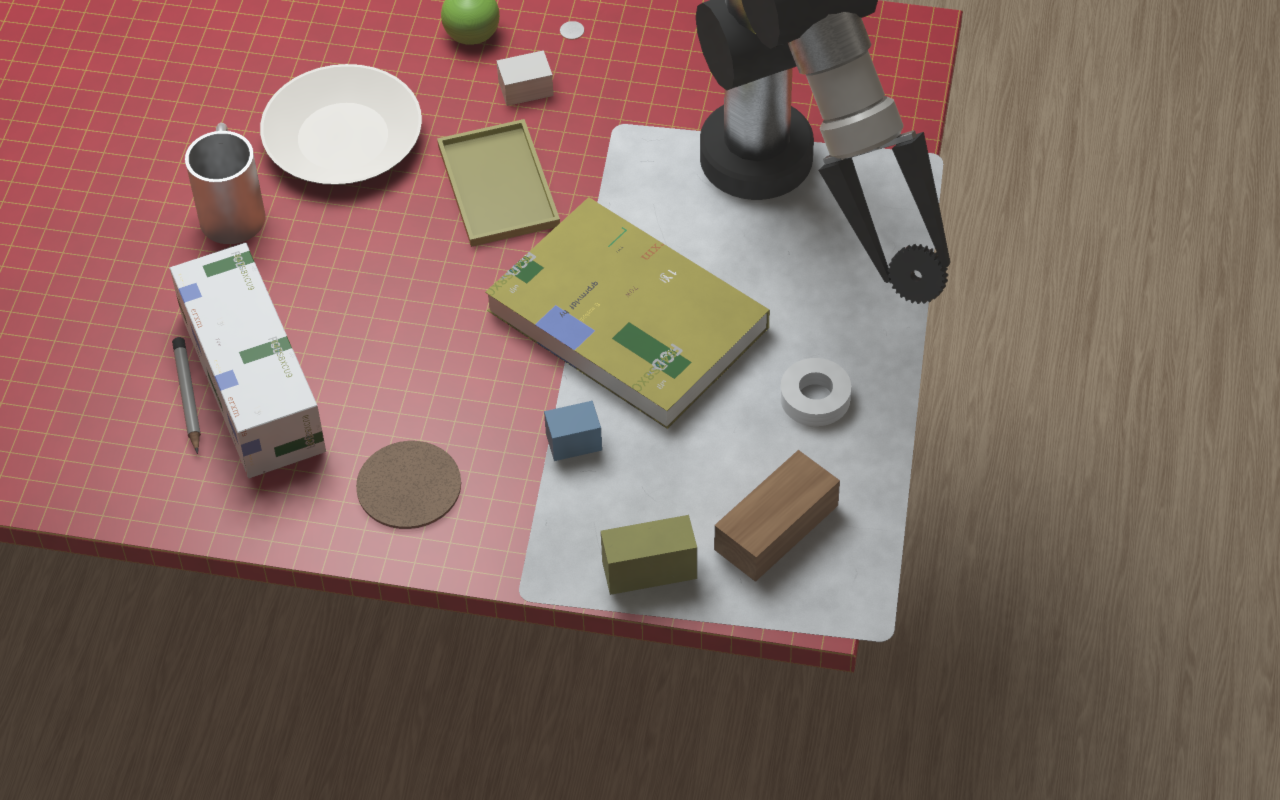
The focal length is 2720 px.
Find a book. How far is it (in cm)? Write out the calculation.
Position in the image: (628, 311)
Edges: (533, 248), (723, 372)
Apparent span = sqrt((723 - 533)**2 + (372 - 248)**2) = 227 px
Physical span ~ 22.9 cm
Depth = focal length * physical span / apparent span = 2720 * 22.9 / 227 = 274.4 cm
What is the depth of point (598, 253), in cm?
262.5
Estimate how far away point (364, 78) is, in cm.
278.6
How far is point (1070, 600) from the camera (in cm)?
329.9
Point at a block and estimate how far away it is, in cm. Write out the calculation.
Position in the image: (525, 78)
Edges: (499, 83), (550, 72)
Apparent span = sqrt((550 - 499)**2 + (83 - 72)**2) = 52 px
Physical span ~ 5.4 cm
Depth = focal length * physical span / apparent span = 2720 * 5.4 / 52 = 282.5 cm
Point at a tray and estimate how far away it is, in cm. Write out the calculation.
Position in the image: (498, 182)
Edges: (454, 196), (541, 168)
Apparent span = sqrt((541 - 454)**2 + (196 - 168)**2) = 91 px
Physical span ~ 9.3 cm
Depth = focal length * physical span / apparent span = 2720 * 9.3 / 91 = 278.0 cm
